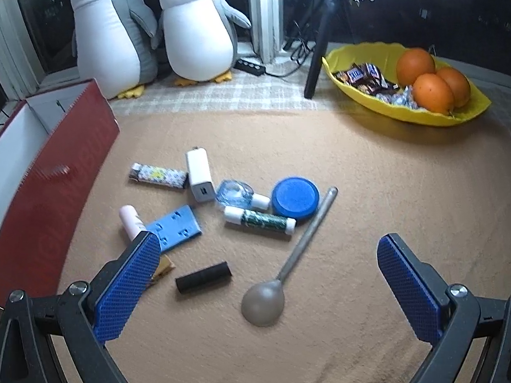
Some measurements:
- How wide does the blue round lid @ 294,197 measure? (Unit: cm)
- 5.0cm.
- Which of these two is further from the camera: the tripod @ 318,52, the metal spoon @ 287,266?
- The tripod.
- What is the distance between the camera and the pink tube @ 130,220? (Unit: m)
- 0.233m.
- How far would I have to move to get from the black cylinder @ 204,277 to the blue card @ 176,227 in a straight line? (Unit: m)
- 0.066m.
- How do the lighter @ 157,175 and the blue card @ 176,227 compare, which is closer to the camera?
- The blue card.
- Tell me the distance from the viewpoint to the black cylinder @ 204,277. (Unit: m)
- 0.207m.
